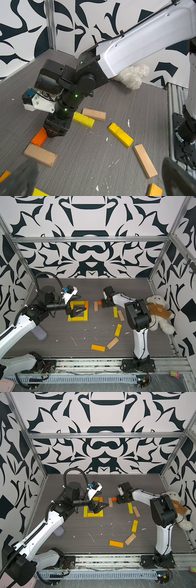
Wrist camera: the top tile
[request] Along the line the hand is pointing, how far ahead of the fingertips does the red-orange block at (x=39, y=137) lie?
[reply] approximately 23.9 centimeters
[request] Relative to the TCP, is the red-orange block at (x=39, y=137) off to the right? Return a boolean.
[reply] false
